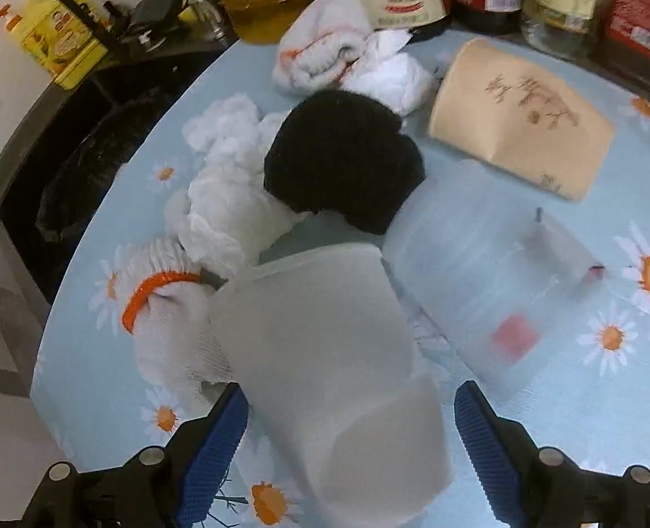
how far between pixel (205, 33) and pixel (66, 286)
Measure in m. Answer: 0.31m
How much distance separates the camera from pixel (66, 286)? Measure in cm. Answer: 23cm
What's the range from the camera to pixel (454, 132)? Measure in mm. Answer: 155mm
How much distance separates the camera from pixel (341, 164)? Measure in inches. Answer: 5in
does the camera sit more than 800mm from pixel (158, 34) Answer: no
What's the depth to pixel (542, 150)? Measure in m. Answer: 0.13m
